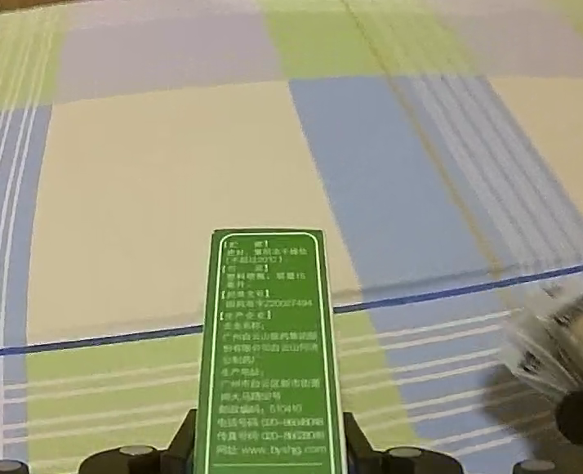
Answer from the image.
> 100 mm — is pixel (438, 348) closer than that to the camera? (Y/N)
N
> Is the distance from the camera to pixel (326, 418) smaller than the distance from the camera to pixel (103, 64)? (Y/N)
Y
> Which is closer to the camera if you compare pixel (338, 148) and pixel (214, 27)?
Pixel (338, 148)
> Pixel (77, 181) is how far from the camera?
302 mm
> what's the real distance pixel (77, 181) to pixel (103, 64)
115 mm
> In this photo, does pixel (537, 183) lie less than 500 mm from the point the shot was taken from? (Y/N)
Y
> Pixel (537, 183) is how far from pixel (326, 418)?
270 mm
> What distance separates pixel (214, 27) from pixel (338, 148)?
156 mm
